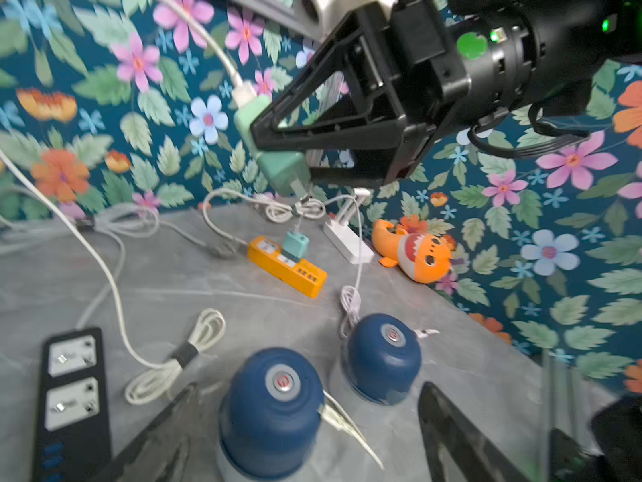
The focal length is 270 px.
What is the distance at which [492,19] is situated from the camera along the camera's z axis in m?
0.150

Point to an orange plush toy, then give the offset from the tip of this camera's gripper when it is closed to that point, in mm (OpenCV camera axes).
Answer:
(413, 250), offset (217, -31, 541)

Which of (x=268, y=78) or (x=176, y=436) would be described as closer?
(x=176, y=436)

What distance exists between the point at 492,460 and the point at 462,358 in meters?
0.512

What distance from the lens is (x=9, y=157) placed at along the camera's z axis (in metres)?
0.369

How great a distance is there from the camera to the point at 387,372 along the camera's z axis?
0.939 feet

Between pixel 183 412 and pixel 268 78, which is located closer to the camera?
pixel 183 412

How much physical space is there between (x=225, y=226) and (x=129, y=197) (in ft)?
0.594

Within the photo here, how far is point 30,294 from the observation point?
32.2 cm

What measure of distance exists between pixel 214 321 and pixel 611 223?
71.1cm

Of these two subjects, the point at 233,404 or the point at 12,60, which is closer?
the point at 233,404

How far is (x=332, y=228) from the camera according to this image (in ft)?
2.275

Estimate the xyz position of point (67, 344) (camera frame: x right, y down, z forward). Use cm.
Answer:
(-25.8, 9.8, 26.6)

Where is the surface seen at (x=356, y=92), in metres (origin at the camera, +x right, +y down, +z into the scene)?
(0.018, -0.073, 0.142)

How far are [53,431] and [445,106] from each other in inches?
14.01

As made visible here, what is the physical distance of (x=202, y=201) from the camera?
2.057ft

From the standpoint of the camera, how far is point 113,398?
268 millimetres

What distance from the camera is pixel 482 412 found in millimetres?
416
